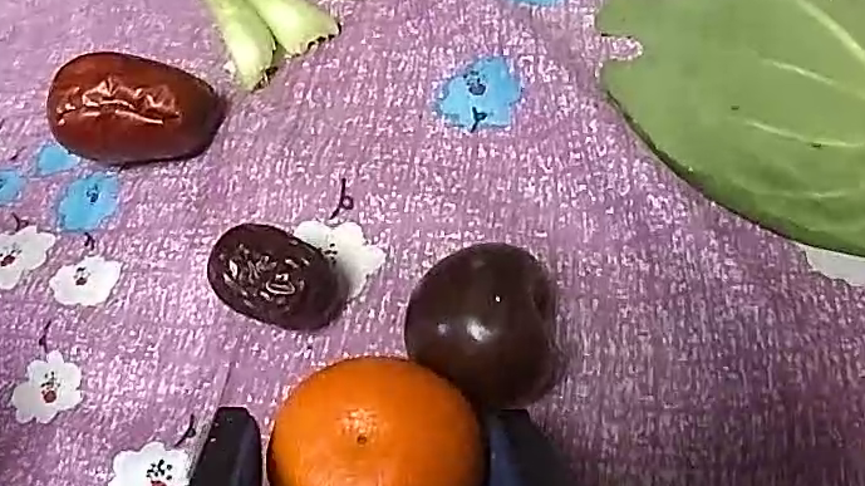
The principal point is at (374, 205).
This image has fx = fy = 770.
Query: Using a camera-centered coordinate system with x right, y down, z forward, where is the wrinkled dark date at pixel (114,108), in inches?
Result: [-2.5, -1.2, 7.3]
